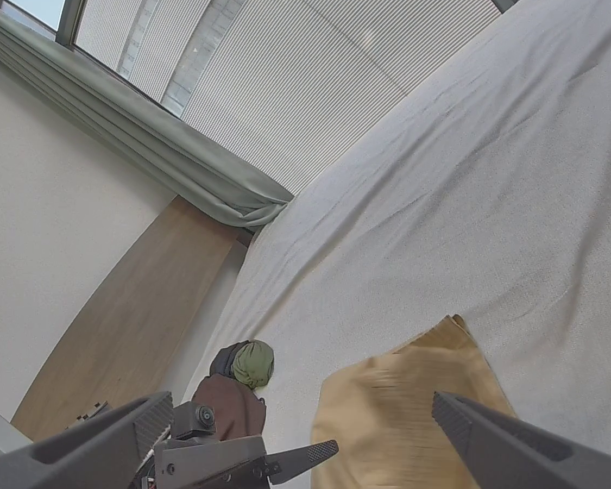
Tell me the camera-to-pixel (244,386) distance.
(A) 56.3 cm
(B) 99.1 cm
A
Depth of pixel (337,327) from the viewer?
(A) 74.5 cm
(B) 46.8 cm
B
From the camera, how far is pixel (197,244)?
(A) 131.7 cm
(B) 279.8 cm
A
